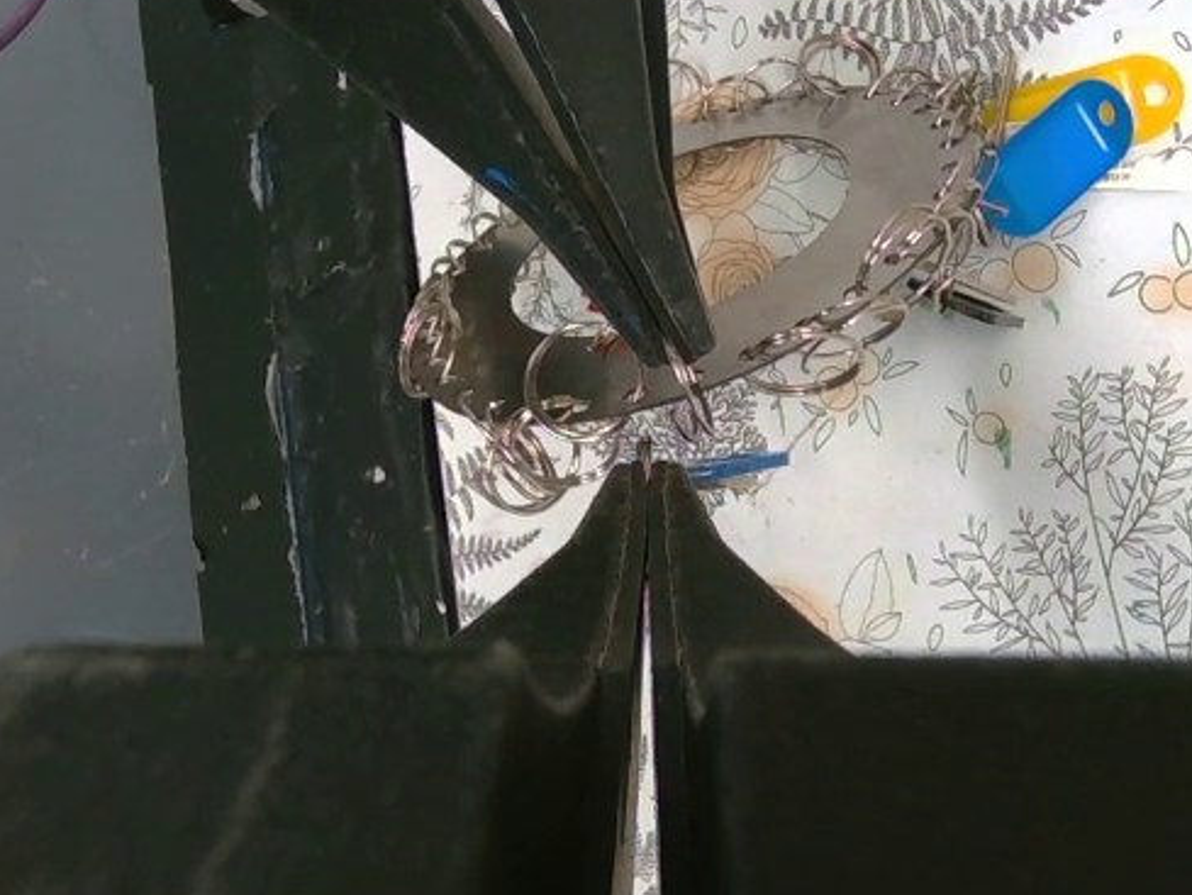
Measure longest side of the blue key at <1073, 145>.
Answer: Looks like 4.3 cm.
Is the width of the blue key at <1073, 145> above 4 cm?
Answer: No
